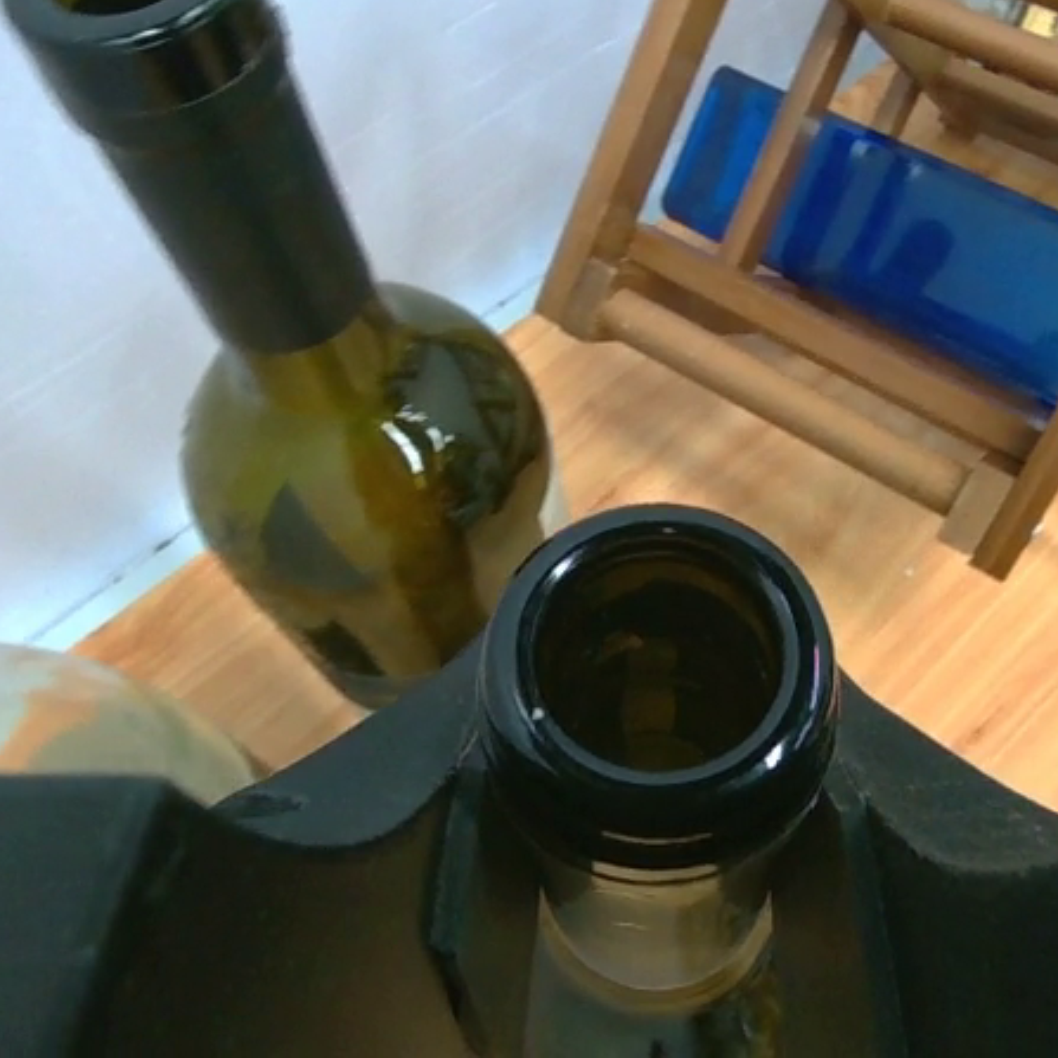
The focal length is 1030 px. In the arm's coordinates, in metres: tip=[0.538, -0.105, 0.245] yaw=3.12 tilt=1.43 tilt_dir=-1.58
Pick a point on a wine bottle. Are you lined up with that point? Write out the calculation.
Wine bottle: at (659, 661)
Spot straight below the gripper: (709, 914)
Gap right in the image ≈ 0.002 m
Gap up in the image ≈ -0.018 m, ignoring height (the point only appears above the landing spot because of the viewpoint)
Image right, in the arm's axes = (cos(yaw), sin(yaw)) = (cos(3.12), sin(3.12)) = (-1.000, 0.022)
Image up, in the arm's axes = (-sin(yaw), cos(yaw)) = (-0.022, -1.000)
Move = gap right · image right + gap up · image up = 0.002 · (-1.000, 0.022) + (-0.018) · (-0.022, -1.000) = (-0.002, 0.018) m
Target = tip + move = (0.538, -0.105) + (-0.002, 0.018) = (0.536, -0.087) m
Distance to move = √((-0.002)² + 0.018²) = 0.018 m
Lined up (within 0.02 m)? 0.018 < 0.02, so yes
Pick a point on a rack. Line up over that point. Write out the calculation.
Rack: at (652, 289)
Spot straight below the gripper: (709, 914)
Gap right in the image ≈ -0.009 m
Gap up in the image ≈ 0.122 m
Image right, in the arm's axes = (cos(yaw), sin(yaw)) = (cos(3.12), sin(3.12)) = (-1.000, 0.022)
Image up, in the arm's axes = (-sin(yaw), cos(yaw)) = (-0.022, -1.000)
Move = gap right · image right + gap up · image up = -0.009 · (-1.000, 0.022) + 0.122 · (-0.022, -1.000) = (0.006, -0.122) m
Target = tip + move = (0.538, -0.105) + (0.006, -0.122) = (0.544, -0.227) m
Distance to move = √(0.006² + (-0.122)²) = 0.122 m
Lined up already (within 0.02 m)? 0.122 ≥ 0.02, so no
